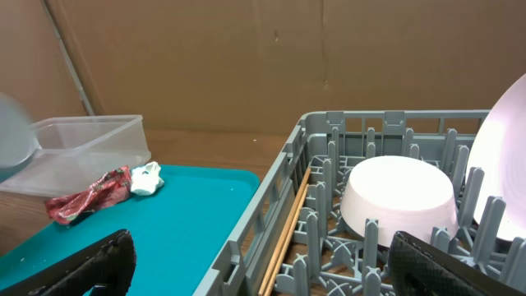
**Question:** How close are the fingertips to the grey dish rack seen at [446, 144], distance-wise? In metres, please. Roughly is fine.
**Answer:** Roughly 0.41 metres.

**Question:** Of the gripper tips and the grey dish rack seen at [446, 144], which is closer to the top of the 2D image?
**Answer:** The grey dish rack seen at [446, 144].

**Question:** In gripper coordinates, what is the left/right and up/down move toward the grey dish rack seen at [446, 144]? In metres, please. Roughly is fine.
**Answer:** Right 0.28 metres and down 0.09 metres.

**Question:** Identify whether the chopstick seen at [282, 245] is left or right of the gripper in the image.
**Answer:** Right.

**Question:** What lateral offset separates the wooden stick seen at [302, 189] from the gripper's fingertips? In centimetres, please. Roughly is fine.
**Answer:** Right 6 centimetres.

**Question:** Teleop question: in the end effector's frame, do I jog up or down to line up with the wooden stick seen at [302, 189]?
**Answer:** Down.

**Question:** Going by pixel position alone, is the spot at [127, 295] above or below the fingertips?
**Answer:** Below.

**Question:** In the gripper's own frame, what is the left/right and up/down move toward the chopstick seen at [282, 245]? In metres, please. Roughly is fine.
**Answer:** Right 0.02 metres and down 0.15 metres.

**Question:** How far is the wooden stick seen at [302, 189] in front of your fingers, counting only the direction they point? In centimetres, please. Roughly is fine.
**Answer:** Roughly 26 centimetres.

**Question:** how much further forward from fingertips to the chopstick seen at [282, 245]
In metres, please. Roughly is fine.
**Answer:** Roughly 0.15 metres.

